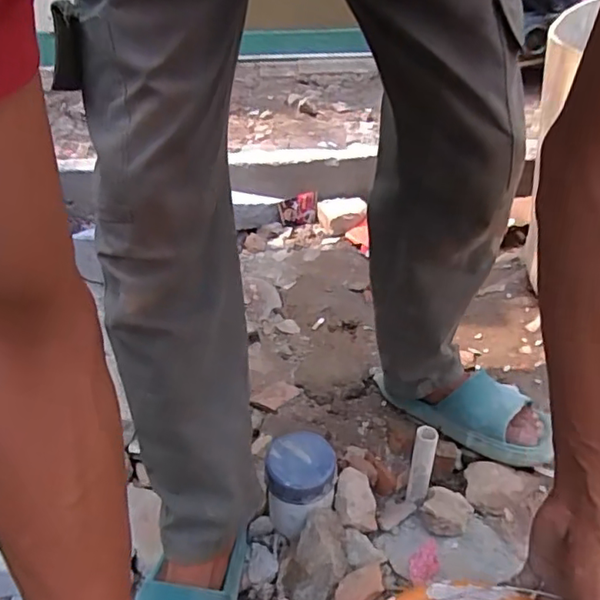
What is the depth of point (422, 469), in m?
0.72
